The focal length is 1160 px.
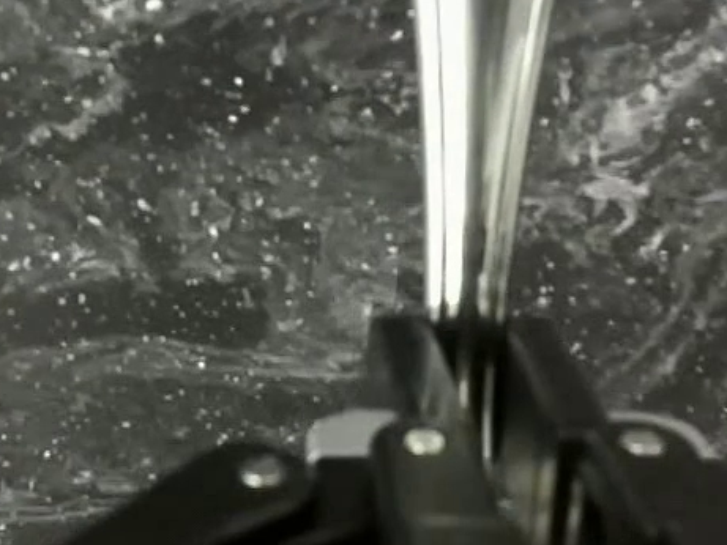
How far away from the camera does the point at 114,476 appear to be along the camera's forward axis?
279mm

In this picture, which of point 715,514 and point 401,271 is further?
point 401,271

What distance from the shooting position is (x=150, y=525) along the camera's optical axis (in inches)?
4.30

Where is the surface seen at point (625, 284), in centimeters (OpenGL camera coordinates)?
(5.9, -0.3, -27.1)

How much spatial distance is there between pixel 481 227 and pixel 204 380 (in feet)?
0.407

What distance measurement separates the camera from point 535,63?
161 millimetres

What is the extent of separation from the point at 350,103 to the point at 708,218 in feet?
0.278

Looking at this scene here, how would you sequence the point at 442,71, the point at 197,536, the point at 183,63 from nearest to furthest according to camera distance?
the point at 197,536
the point at 442,71
the point at 183,63

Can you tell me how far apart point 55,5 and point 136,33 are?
1.8 centimetres

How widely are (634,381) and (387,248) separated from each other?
69 millimetres

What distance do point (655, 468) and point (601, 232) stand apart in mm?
144

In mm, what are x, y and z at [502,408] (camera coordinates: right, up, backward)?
(20, -20, -175)

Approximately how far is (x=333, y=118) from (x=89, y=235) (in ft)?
0.200

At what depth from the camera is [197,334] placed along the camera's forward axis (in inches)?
10.54

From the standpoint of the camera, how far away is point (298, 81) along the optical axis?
248 mm

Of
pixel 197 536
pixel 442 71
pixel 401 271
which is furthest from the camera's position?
pixel 401 271

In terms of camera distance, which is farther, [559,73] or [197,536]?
[559,73]

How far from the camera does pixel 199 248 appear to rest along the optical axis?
10.23 inches

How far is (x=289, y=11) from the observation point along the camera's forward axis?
0.796 ft

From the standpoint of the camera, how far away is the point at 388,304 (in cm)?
26.8

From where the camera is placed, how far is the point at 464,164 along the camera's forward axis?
16.2 cm

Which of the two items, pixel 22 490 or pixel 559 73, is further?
pixel 22 490

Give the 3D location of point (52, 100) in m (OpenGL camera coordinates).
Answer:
(-0.067, 0.037, -0.245)
